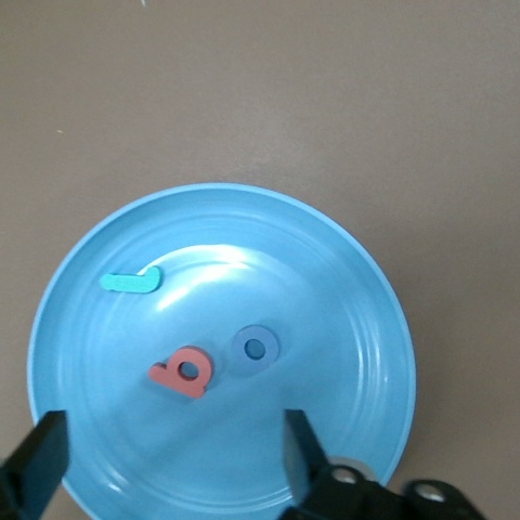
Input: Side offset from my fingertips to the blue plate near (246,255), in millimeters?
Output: 34 millimeters to the right.
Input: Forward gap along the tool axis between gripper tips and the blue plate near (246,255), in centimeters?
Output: Roughly 7.2 centimeters.
